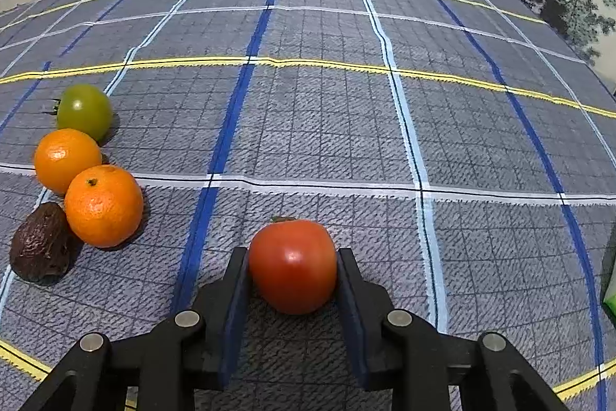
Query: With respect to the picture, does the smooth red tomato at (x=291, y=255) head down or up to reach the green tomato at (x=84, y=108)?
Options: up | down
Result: up
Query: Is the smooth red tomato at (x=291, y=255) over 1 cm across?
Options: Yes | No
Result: Yes
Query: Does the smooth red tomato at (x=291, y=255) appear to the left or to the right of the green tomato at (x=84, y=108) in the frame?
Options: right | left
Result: right
